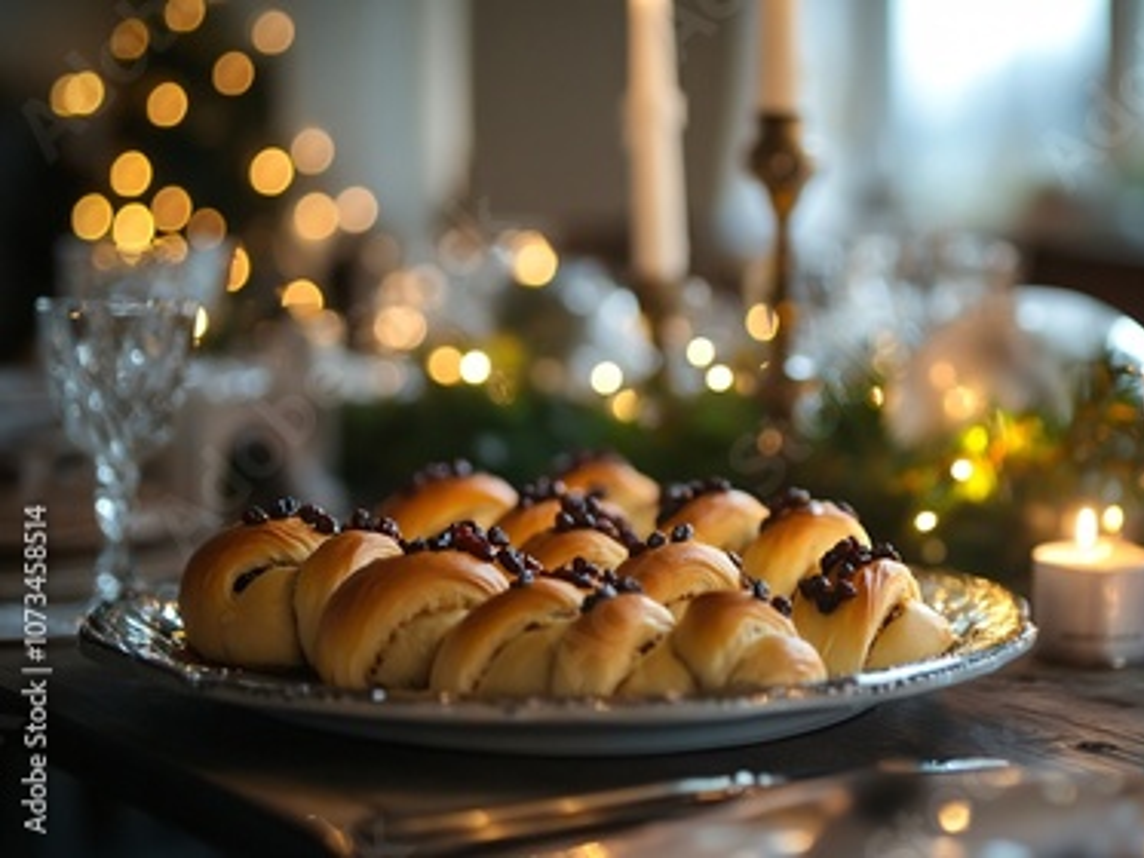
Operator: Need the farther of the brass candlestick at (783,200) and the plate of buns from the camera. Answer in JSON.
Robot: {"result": "brass candlestick"}
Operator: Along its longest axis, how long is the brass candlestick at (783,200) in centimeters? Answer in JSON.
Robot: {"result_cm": 17}
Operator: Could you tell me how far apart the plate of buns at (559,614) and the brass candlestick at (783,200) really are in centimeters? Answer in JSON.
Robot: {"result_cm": 64}
